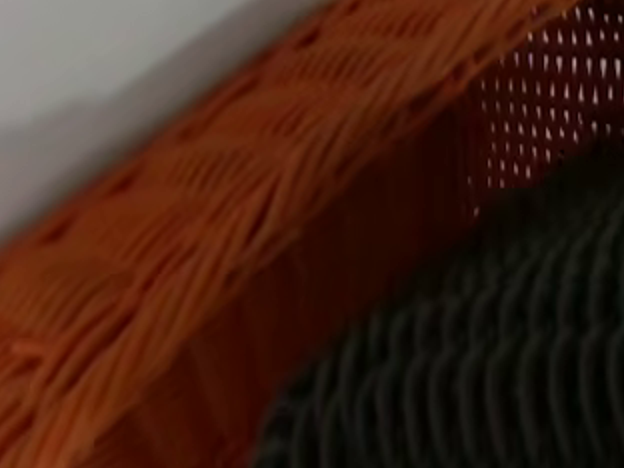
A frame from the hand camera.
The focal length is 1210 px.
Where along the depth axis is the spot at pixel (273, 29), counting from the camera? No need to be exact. 14 in
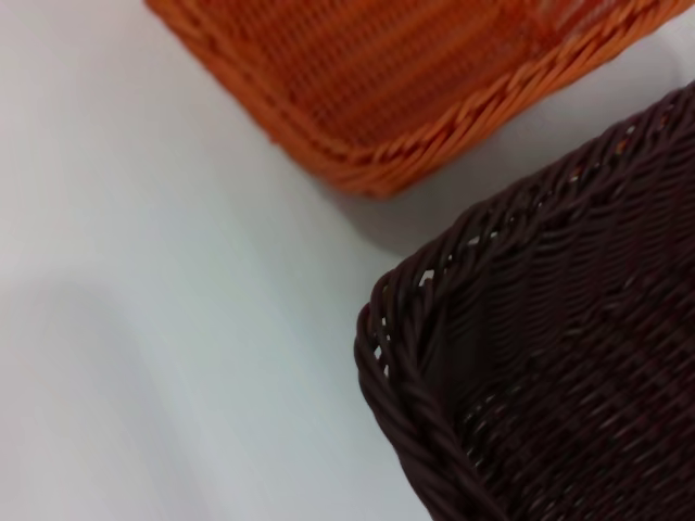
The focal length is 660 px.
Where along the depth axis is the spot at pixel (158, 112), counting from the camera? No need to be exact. 13 in
